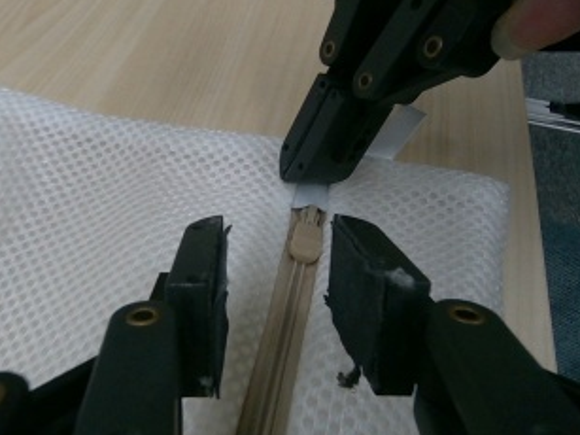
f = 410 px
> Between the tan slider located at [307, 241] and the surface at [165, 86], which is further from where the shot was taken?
the surface at [165, 86]
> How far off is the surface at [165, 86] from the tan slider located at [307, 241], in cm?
10.5 centimeters
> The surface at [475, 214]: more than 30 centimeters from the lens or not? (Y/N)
N
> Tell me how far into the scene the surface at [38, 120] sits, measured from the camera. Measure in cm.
15.5 centimeters
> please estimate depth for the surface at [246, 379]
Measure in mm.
117 millimeters
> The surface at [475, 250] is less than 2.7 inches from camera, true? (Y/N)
N
